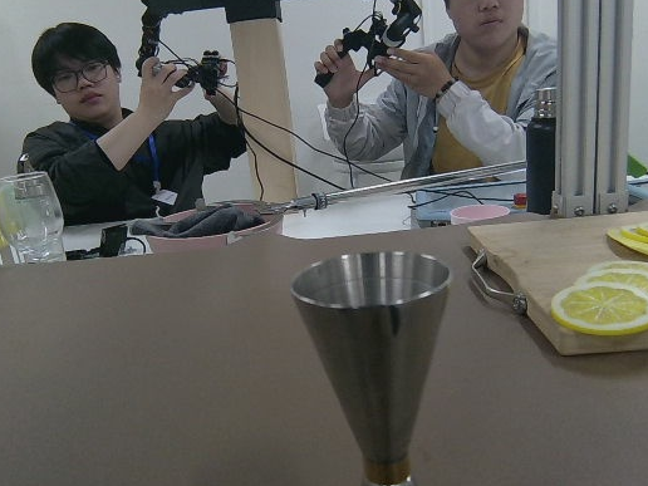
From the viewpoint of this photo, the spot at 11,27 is 237.2 cm away.
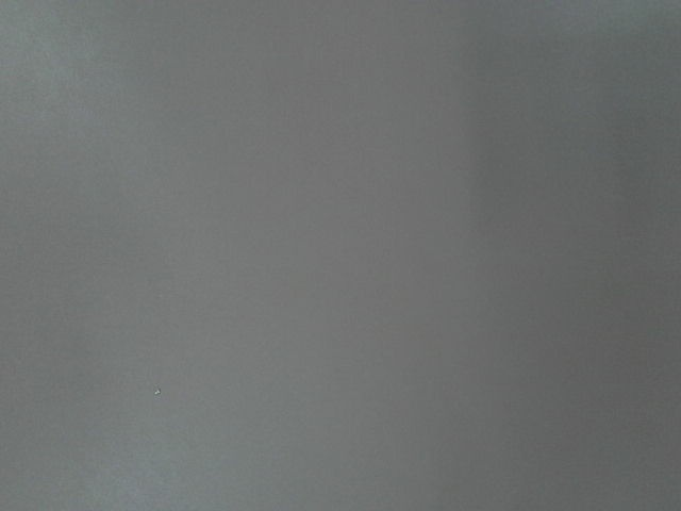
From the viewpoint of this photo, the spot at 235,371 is 34.1 cm away.
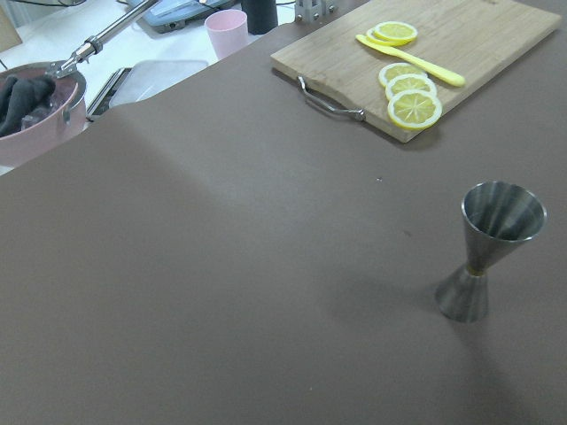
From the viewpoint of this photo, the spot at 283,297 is 35.7 cm away.
